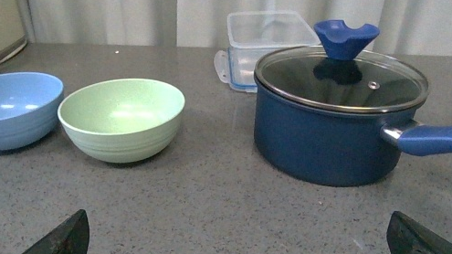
**Question:** If the camera panned left, would the green bowl seen at (x=120, y=121)'s distance from the centre of the view grow? Format: JSON
**Answer:** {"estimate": "no"}

**Question:** If I push the green bowl seen at (x=120, y=121) from its right side, will it move toward the centre or away from the centre of the photo? Format: JSON
**Answer:** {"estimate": "away from the centre"}

